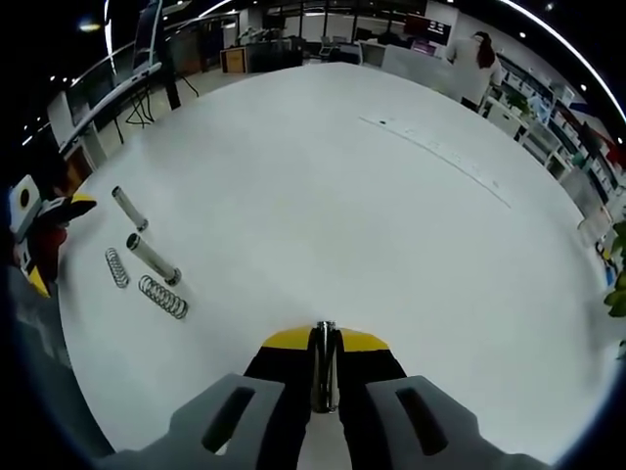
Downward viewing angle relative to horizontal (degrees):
56
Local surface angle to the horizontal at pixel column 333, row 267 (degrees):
0
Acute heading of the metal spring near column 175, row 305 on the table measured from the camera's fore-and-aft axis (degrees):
73
